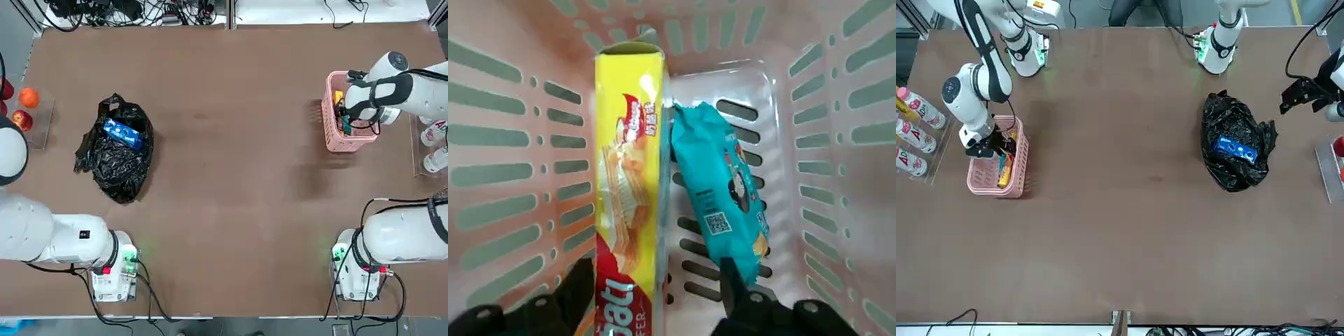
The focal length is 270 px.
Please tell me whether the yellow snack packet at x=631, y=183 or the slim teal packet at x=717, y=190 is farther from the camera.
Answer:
The slim teal packet, by depth.
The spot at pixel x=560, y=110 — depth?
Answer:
Roughly 17.9 centimetres.
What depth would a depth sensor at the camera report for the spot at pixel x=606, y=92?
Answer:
The depth is 12.6 centimetres.
